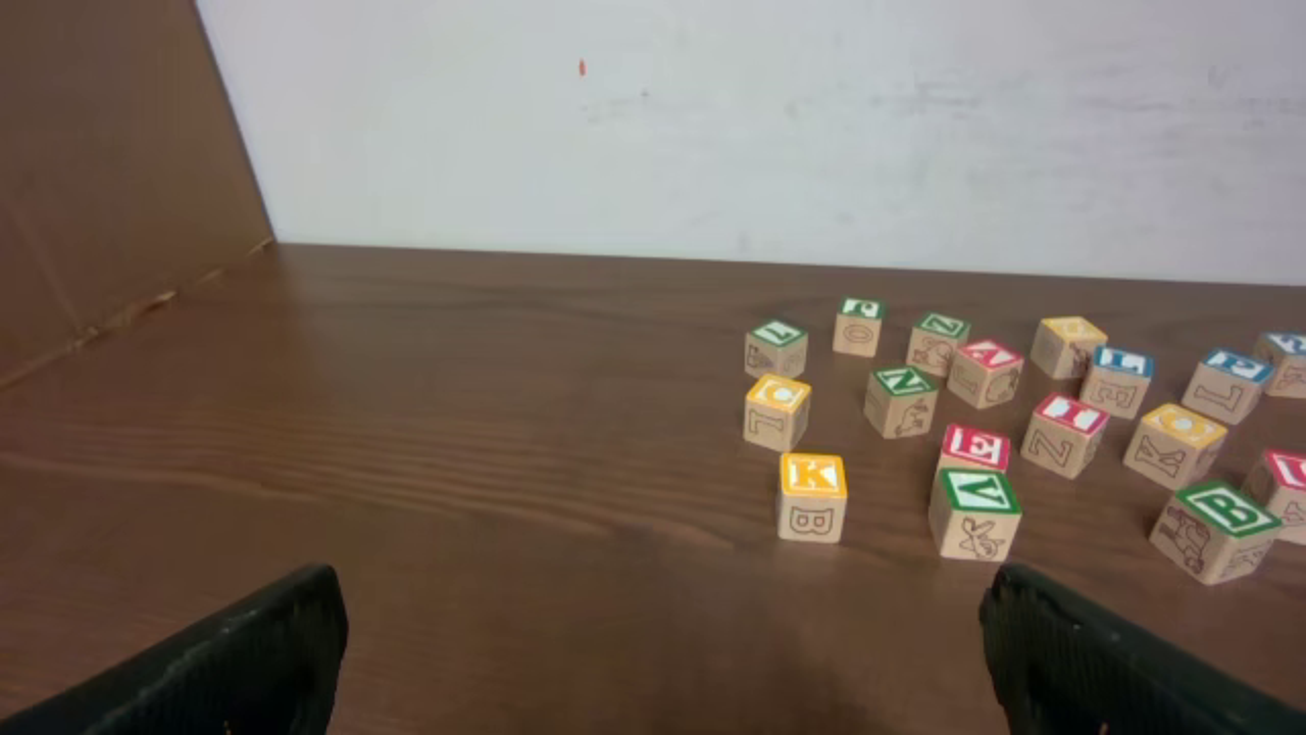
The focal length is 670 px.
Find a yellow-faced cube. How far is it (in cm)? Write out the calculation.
Pixel: (813, 480)
Endpoints: (812, 456), (812, 542)
Span in the image = 542 − 456 = 86 px
Real span ≈ 4.1 cm
Depth = focal length × real span / span in the image = 670 × 4.1 / 86 = 31.9 cm
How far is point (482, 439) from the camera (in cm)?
39.6
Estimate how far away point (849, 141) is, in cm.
55.0
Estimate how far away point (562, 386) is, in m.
0.445
